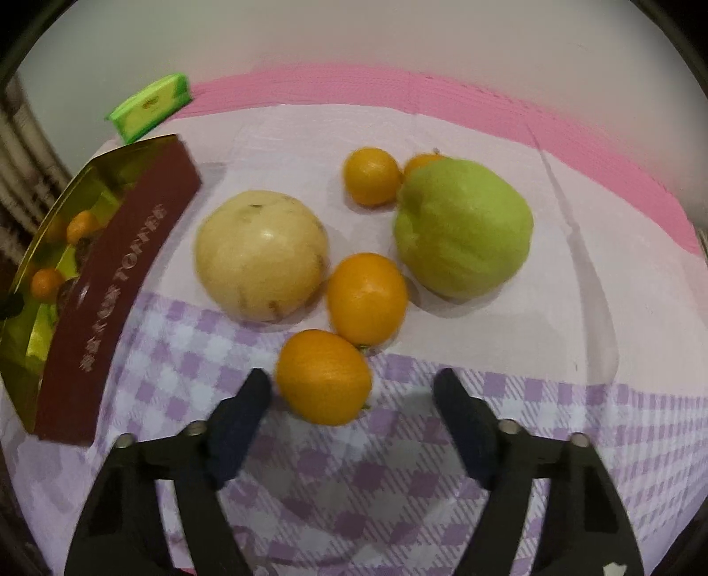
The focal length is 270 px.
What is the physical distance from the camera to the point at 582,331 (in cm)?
12.5

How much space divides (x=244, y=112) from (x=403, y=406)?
0.325 meters

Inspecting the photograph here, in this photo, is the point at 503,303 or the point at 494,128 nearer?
the point at 503,303

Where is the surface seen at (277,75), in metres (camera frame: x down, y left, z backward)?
(-0.339, 0.114, -0.295)

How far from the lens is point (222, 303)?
10.8 cm

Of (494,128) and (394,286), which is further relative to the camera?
(494,128)

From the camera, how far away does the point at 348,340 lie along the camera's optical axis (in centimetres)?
10.9

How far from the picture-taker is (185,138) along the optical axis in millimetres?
225

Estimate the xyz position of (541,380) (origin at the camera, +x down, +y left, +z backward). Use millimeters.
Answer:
(43, -101, -115)

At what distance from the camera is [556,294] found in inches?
5.37

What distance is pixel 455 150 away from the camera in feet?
0.645

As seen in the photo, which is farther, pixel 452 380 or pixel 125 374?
pixel 125 374

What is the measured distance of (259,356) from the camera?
123mm

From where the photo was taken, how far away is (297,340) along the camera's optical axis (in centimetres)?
10.2

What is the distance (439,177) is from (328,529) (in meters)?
0.155

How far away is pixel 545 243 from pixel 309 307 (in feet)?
0.539

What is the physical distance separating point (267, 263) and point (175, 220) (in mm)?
123

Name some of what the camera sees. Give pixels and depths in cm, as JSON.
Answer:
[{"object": "checked cloth", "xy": [413, 472], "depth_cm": 10.0}]
